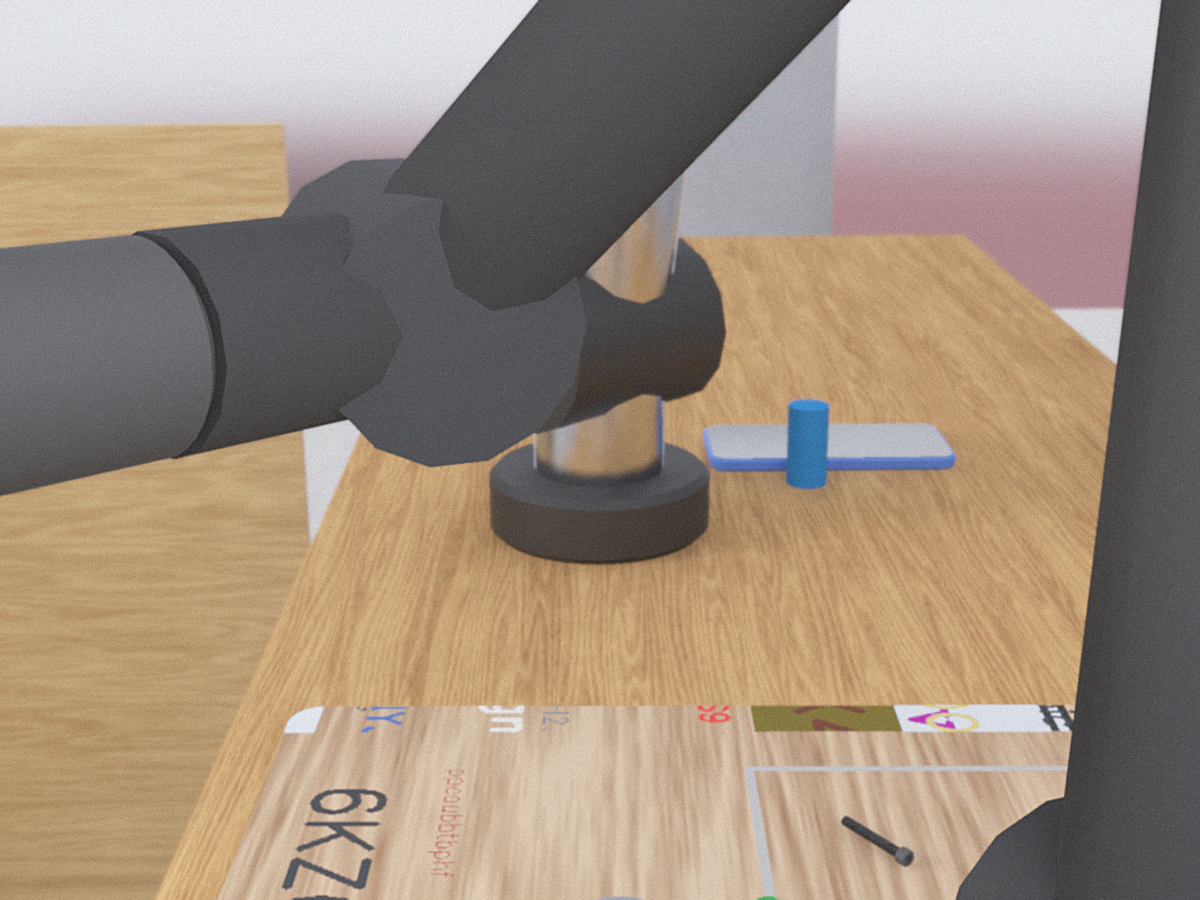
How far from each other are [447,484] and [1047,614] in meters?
0.360

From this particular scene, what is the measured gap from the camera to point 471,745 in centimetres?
66.1

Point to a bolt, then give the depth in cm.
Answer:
[884,844], 58.1 cm

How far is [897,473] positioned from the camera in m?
0.983

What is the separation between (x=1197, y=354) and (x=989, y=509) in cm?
66.7

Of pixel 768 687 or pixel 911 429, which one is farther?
pixel 911 429

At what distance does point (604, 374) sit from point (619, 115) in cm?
50.3

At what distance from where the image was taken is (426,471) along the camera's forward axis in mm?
991

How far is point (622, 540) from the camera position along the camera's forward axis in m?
0.840

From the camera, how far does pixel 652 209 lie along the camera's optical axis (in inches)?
31.75

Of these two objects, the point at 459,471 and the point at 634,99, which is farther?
the point at 459,471

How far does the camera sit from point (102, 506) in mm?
1524

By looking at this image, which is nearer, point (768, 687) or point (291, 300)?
point (291, 300)

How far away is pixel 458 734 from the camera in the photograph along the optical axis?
0.670 m

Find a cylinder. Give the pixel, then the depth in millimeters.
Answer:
(807,443), 948 millimeters

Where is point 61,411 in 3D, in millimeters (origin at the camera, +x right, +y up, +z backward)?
(-93, 7, -285)

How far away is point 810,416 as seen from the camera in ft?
3.093

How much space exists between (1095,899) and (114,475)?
1.327 metres

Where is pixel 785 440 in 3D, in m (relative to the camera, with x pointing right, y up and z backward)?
(0.115, 0.006, -1.019)
